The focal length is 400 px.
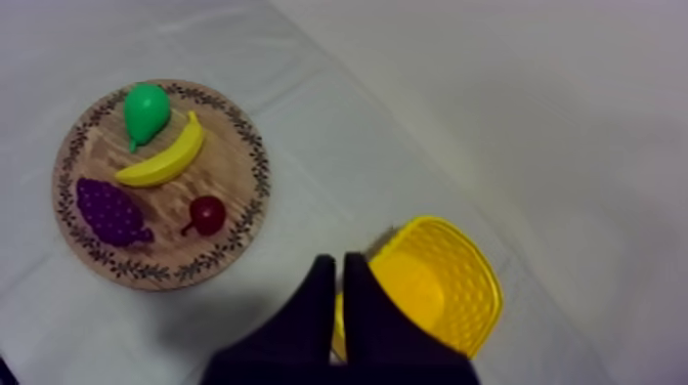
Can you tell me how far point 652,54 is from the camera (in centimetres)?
37.8

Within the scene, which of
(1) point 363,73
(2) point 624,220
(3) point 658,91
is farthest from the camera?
(1) point 363,73

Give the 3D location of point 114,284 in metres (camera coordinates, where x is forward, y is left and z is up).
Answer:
(0.414, 0.296, -0.111)

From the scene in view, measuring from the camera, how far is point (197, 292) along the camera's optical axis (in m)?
0.453

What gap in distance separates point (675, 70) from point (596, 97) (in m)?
0.124

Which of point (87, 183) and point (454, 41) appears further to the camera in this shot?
point (454, 41)

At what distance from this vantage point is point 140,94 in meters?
0.456

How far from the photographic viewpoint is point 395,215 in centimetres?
60.1

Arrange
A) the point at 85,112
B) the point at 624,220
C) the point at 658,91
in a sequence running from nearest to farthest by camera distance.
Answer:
the point at 658,91
the point at 85,112
the point at 624,220

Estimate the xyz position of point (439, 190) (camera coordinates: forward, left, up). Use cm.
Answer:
(65.2, -14.0, 0.4)

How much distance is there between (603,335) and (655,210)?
31.1cm

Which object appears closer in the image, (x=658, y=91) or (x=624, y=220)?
(x=658, y=91)

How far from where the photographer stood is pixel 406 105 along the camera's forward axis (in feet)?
2.129

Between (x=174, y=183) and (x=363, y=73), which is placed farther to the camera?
(x=363, y=73)

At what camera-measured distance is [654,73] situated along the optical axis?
388 mm

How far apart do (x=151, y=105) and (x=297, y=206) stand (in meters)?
0.244

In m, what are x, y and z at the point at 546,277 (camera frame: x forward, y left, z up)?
(0.660, -0.351, -0.155)

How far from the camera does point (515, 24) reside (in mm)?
474

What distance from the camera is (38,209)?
401mm

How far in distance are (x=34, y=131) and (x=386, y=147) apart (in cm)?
55.4

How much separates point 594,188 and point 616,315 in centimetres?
28.1

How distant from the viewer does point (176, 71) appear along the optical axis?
551 mm

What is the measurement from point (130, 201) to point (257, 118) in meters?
0.229
